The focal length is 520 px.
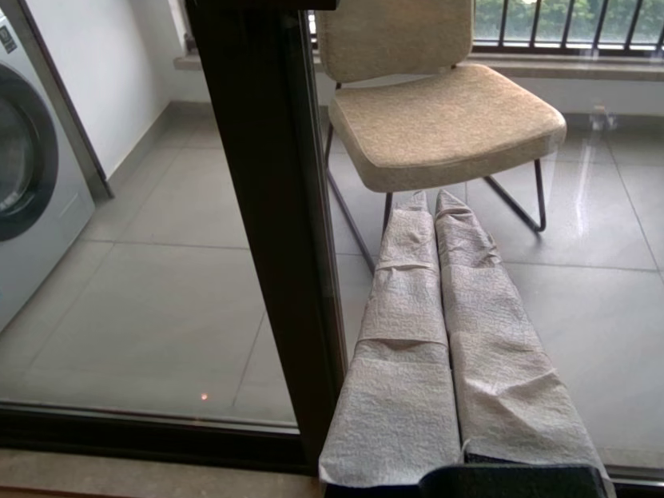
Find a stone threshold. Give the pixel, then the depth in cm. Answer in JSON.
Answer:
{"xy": [76, 480], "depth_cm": 121.3}

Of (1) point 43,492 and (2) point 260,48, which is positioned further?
(1) point 43,492

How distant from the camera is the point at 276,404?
1.321 metres

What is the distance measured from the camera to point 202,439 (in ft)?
3.901

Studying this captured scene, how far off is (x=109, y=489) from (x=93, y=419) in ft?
0.515

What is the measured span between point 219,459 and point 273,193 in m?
0.807

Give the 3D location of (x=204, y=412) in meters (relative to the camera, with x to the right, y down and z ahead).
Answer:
(-0.303, 0.402, 1.317)

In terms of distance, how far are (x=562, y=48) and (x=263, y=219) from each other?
1.719 metres

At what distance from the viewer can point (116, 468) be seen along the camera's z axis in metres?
1.221

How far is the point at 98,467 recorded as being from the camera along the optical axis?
1226 mm

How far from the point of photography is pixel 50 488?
1.209m

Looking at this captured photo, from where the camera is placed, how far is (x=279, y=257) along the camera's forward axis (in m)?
0.686

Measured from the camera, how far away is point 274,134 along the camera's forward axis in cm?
56.0

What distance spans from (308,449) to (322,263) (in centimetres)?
51.7

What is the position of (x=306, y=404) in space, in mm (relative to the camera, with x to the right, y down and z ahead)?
(-41, 276, 933)

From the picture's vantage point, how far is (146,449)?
1.228 m

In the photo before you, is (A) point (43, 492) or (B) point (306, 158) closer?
(B) point (306, 158)
